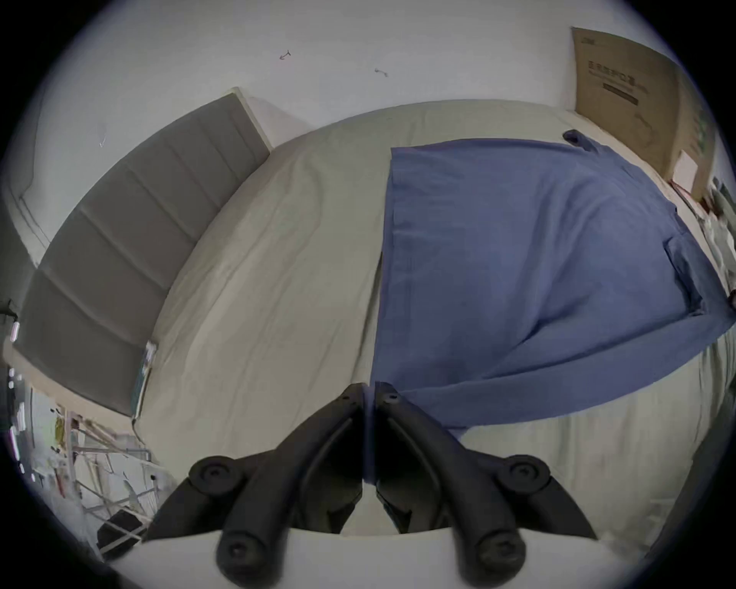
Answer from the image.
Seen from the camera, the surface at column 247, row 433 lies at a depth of 16 cm.
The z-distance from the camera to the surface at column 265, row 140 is 77 cm.
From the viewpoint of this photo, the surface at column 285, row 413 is 16 cm away.
